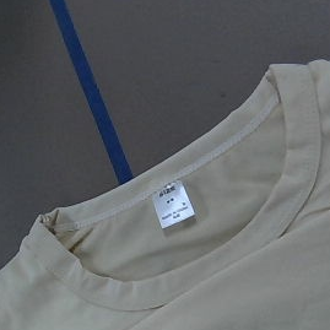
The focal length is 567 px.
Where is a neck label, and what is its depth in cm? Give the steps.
Pixel: (176, 205)
Opposite edges: (156, 211), (187, 198)
Size in the image = √((187 - 156)² + (211 - 198)²) = 34 px
True size ≈ 2.0 cm
Depth = focal length · true size / size in the image = 567 · 2.0 / 34 = 33.4 cm
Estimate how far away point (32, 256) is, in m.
0.368
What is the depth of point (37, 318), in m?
0.371
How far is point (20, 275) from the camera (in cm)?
37.4
